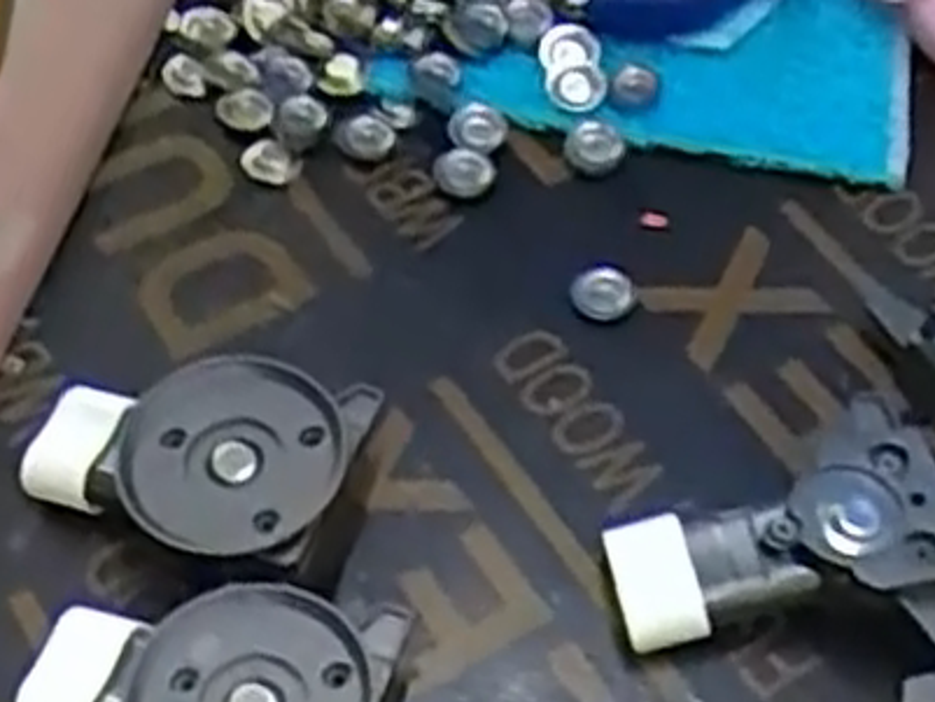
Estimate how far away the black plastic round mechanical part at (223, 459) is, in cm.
29.8
